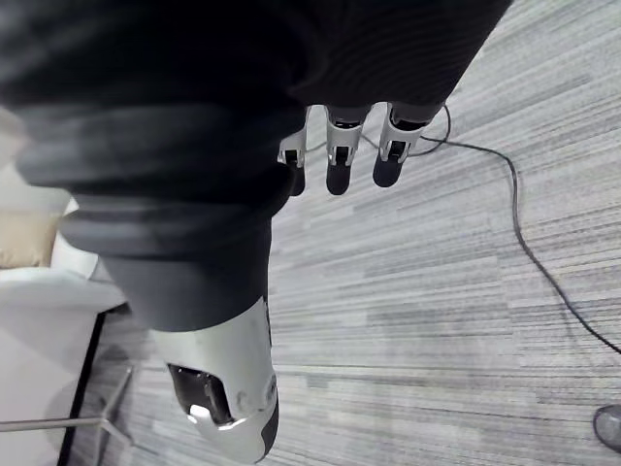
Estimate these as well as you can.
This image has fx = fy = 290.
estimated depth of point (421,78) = 8.0 centimeters
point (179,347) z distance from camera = 6.5 centimeters
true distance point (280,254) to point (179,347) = 93.8 centimeters
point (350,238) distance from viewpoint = 83.5 centimeters
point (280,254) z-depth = 100.2 centimeters
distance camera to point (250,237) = 6.2 centimeters
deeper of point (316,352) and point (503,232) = Point (316,352)
